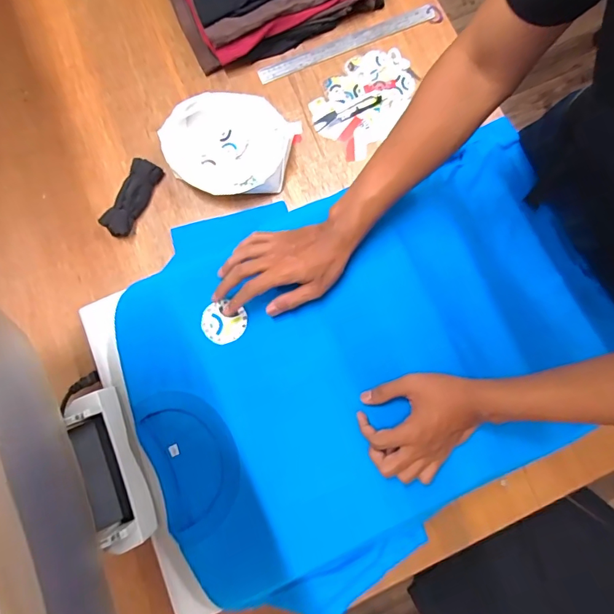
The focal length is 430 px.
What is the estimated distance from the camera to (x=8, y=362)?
19.88 inches

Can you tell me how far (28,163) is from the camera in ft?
2.408

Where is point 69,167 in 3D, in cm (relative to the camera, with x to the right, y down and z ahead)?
(-39.6, -23.9, 72.7)

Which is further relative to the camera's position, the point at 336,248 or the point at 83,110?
the point at 83,110

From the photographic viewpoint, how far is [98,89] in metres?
0.725

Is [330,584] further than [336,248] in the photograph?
Yes

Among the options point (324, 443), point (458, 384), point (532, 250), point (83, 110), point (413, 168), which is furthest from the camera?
point (83, 110)

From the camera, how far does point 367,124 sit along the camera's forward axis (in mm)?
674

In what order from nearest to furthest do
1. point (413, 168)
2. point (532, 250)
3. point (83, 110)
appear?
1. point (413, 168)
2. point (532, 250)
3. point (83, 110)

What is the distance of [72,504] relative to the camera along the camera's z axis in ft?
1.737

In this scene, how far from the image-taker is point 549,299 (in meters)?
0.621

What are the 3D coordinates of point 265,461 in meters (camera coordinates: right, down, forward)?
(-0.048, 0.187, 0.569)

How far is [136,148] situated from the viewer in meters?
0.700

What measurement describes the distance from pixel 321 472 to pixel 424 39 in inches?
27.76

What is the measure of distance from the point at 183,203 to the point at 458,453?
55.4cm

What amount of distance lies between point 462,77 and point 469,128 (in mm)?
52

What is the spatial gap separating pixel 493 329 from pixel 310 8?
23.25 inches

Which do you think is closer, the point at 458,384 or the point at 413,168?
the point at 413,168

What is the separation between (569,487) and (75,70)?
1.032 meters

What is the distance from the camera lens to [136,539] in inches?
22.00

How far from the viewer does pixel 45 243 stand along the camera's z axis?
28.35 inches

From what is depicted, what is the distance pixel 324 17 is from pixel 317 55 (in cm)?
5.9

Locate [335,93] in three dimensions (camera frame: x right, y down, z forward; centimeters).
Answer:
(5.0, -36.4, 68.0)
